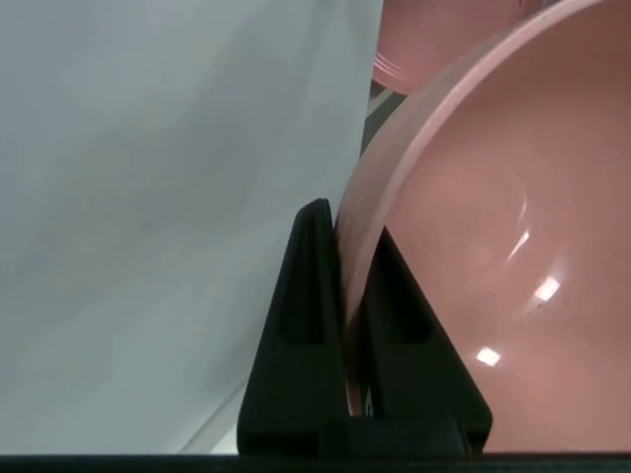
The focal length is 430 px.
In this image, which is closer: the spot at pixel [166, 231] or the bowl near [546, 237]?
The bowl near [546, 237].

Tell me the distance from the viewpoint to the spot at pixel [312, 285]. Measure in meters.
0.091 m.

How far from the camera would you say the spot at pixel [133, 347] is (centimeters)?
24.4 cm.

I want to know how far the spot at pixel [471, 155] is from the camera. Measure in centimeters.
13.8 cm.

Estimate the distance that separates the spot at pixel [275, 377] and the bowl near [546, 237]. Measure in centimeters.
12.8 cm.

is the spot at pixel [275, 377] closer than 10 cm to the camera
Yep.

